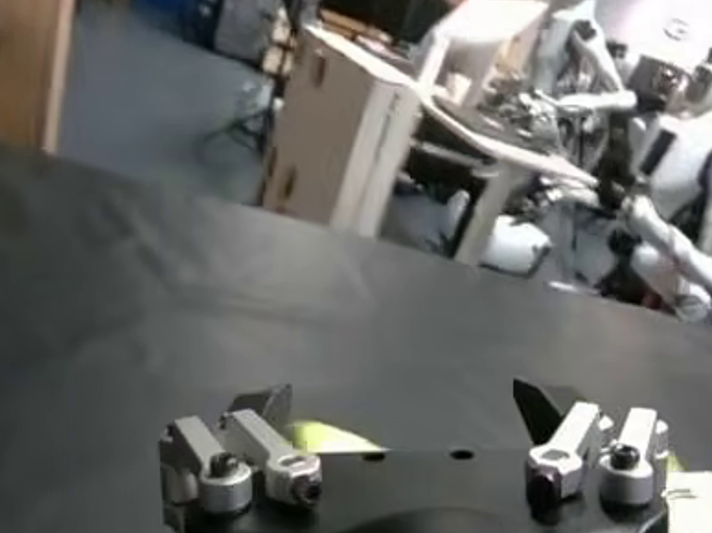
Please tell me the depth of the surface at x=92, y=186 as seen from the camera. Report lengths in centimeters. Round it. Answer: 52cm
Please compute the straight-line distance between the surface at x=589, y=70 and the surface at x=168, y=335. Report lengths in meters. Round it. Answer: 2.89m
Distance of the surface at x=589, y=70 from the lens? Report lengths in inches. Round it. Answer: 110in
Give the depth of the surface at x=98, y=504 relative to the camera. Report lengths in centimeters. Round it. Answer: 26cm
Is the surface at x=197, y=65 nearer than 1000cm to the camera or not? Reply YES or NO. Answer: YES
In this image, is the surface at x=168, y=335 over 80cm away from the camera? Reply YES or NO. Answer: NO
